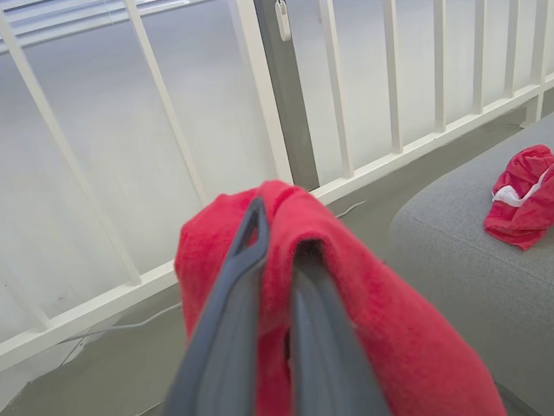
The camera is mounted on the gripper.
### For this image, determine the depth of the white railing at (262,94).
26.7 inches

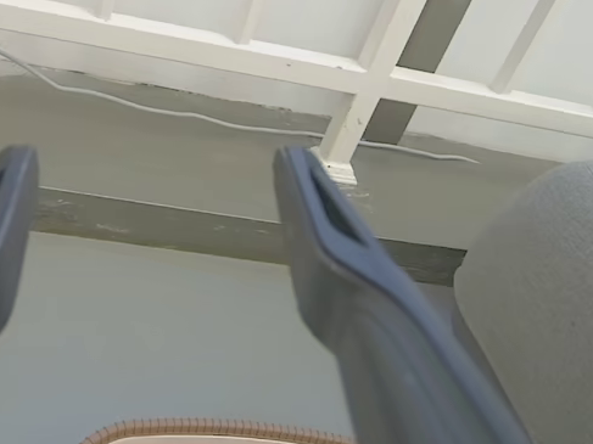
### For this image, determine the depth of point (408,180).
41.6 inches

